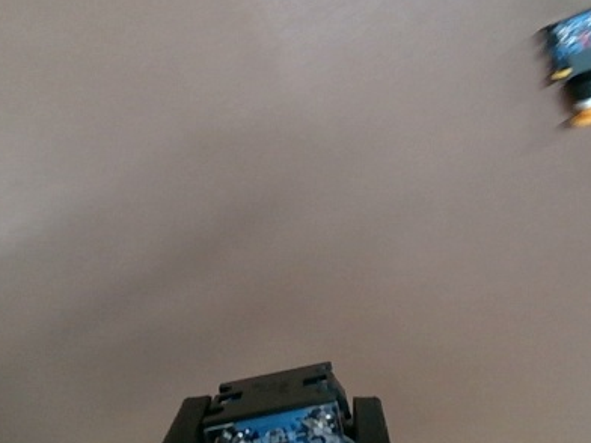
Given 0.9 meters, is the point at (x=305, y=56) nearer the camera than that?
yes

Report the point-to-point distance between the point at (x=305, y=56) and the point at (x=27, y=338). I need it in m.
0.316 meters

Distance from the point at (x=471, y=309) to the point at (x=121, y=184), in m?
0.296 meters

0.62 meters — is the point at (x=450, y=184) closer than that to the camera?
yes

The point at (x=145, y=419) or the point at (x=412, y=36), which one's closer?
the point at (x=412, y=36)

Depth of the point at (x=121, y=184) from the viewer, in m?
0.450 meters

